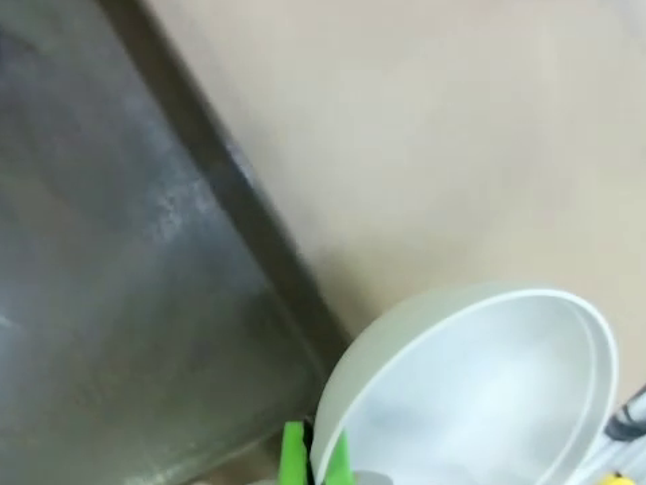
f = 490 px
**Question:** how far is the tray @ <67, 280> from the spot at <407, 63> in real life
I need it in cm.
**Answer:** 18.8 centimetres

